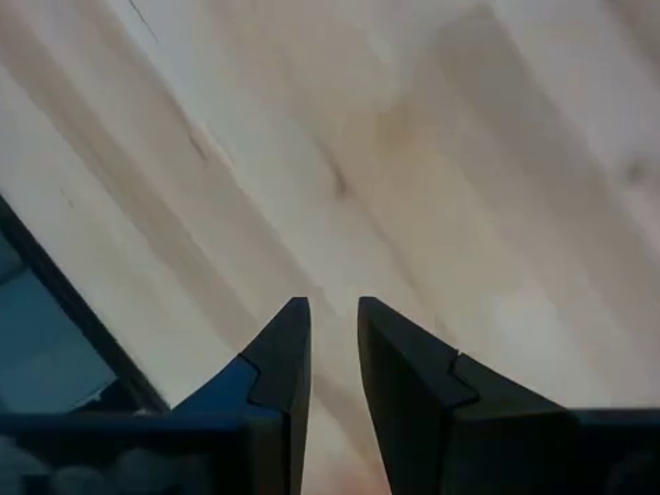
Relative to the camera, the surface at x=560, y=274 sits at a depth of 0.204 m.
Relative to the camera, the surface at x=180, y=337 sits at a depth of 0.271 m.
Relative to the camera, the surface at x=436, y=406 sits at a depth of 0.066 m.
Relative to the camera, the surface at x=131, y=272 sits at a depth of 0.266 m.
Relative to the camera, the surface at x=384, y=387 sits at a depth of 0.088 m.
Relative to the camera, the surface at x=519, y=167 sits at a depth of 0.195 m.
